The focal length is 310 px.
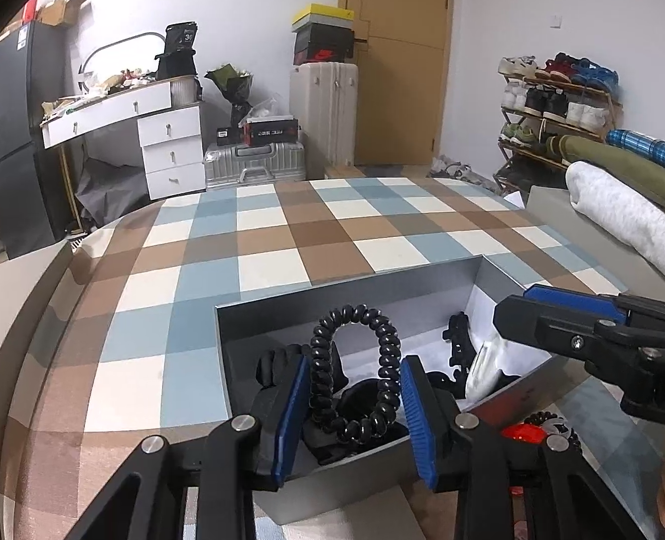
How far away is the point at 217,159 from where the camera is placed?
127.0 centimetres

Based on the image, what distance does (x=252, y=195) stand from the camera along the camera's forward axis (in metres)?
0.48

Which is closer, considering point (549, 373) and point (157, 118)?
point (549, 373)

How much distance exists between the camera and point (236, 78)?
4.703 ft

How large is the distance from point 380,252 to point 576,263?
0.29 meters

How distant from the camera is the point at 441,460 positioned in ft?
0.21

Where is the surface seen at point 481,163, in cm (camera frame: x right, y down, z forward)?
(101.8, -75.6, 188.7)

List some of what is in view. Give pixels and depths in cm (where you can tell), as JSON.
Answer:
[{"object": "checked cloth", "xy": [303, 226], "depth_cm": 38.1}, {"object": "black spiral coil band", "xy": [383, 347]}, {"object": "folded white towel", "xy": [630, 226]}, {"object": "open grey box", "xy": [354, 291], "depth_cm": 17.8}]

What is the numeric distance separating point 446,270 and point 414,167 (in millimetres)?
2289

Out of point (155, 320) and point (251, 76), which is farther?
point (251, 76)

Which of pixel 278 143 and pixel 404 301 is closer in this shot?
pixel 404 301

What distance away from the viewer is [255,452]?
2.74 inches

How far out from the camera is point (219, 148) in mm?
1320

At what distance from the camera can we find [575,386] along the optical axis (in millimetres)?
171

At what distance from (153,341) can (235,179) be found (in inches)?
49.70

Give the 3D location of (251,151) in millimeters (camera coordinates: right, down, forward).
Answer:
(-368, -534, 1293)

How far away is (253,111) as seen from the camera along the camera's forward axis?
4.952ft

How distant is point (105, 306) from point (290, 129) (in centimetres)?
126.8
